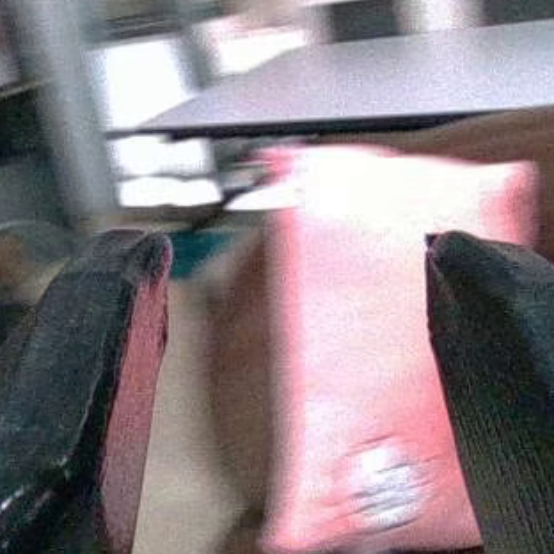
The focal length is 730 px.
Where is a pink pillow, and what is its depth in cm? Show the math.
Pixel: (370, 487)
Endpoints: (390, 551), (405, 157)
Size in the image = sqrt((405 - 390)**2 + (551 - 157)**2) = 394 px
Actual size ~ 34.7 cm
Depth = focal length * actual size / size in the image = 730 * 34.7 / 394 = 64.3 cm
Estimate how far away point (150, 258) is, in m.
0.097
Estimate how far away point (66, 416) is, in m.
0.061
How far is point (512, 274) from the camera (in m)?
0.079
